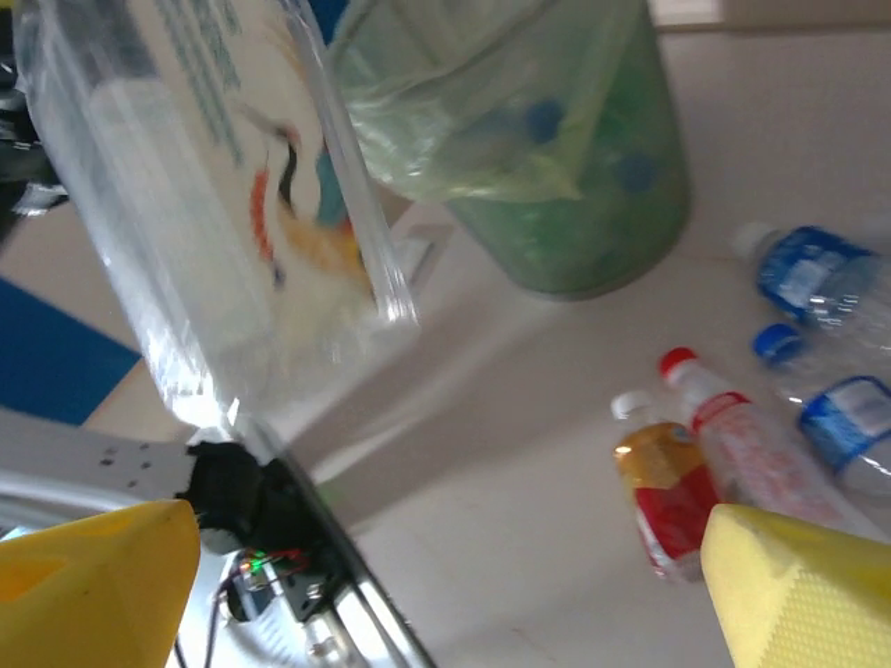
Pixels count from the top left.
**Question:** To back away from the green-lined bin near <585, 155>, should the gripper move toward the right or left side of the image?
**Answer:** left

**Question:** Want the green-lined bin near <585, 155> closer to the image centre? Push it from which side, left or right?
**Answer:** right

**Question:** Moving the bottle near <663, 480> the greatest distance sideways to touch a side border, which border, left or right, would it touch?
**Answer:** left

